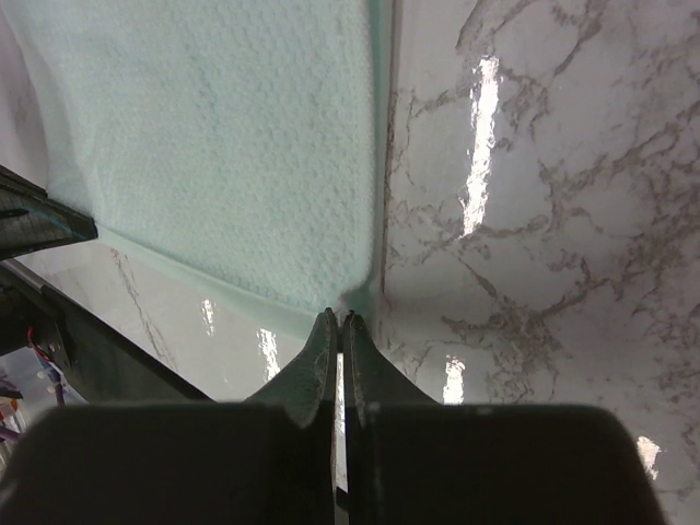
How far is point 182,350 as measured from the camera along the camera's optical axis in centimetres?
26.2

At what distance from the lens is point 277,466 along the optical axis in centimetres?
3.8

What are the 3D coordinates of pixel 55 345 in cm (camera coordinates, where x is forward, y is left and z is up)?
(40.9, 28.3, -7.9)

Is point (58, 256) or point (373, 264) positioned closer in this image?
point (373, 264)

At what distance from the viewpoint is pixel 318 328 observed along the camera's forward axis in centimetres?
12.6

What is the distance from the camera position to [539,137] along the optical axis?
0.099 m

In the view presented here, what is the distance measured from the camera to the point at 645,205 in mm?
90

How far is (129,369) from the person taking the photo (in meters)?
0.327

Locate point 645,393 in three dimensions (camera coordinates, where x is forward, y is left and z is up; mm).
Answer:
(104, -73, -32)

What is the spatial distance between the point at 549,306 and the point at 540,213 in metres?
0.025

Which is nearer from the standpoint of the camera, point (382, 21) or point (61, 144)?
point (382, 21)

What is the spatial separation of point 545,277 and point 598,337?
0.064ft

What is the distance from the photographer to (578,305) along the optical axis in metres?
0.107

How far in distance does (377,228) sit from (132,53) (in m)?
0.139

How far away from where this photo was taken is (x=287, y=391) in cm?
8.2

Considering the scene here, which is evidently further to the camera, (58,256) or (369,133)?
(58,256)

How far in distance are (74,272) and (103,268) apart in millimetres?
62

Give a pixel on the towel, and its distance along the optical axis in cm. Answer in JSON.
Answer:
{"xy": [219, 142], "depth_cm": 17.1}
